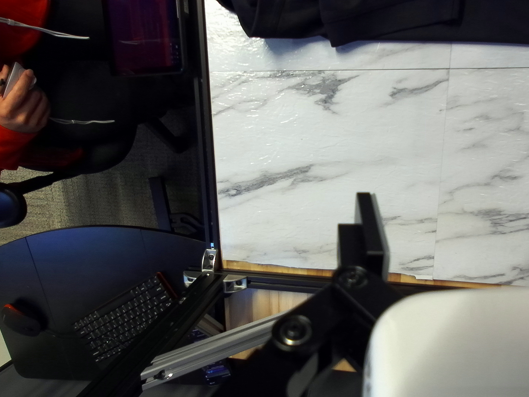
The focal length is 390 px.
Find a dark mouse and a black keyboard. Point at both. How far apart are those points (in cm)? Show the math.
Dark mouse: at (20, 320), depth ≈ 92.3 cm
Black keyboard: at (125, 309), depth ≈ 85.7 cm
Offset in the image plane ≈ 28.5 cm
Depth offset = 92.3 - 85.7 = 6.6 cm
Distance = √(offset in the image plane² + depth offset²) = √(28.5² + 6.6²) = 29.3 cm
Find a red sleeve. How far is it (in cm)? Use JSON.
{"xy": [0, 147], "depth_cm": 73.3}
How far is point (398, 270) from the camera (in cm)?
53.8
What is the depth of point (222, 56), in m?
0.504
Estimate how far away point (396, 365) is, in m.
0.068
